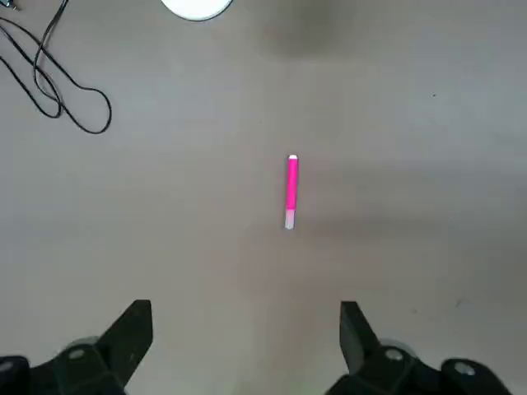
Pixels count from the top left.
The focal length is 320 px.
How far should the end effector advance along its axis to be level with the pink pen located at <292, 190>?
That'd be 42.6 centimeters.

how much up/down does the arm need to go, in the gripper's own frame, to face the pink pen located at <292, 190> straight on
Just 1.8 centimeters up.

Should the TCP slide left or right to align with the pink pen located at <292, 190>?
The pink pen located at <292, 190>? right.

